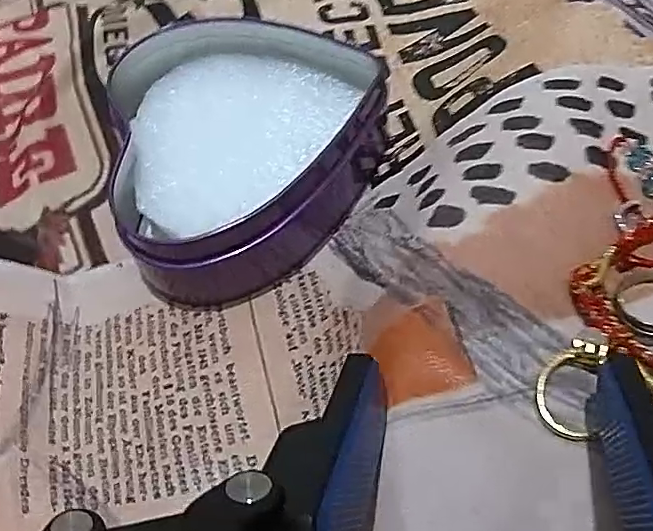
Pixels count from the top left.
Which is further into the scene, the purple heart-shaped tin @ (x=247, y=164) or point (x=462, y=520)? the purple heart-shaped tin @ (x=247, y=164)
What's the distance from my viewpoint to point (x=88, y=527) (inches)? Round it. 3 in
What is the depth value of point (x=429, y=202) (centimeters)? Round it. 17 cm
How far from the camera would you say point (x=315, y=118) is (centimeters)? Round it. 20 cm
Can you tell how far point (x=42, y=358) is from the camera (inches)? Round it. 7 in
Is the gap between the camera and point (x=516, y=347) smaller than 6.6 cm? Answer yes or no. no
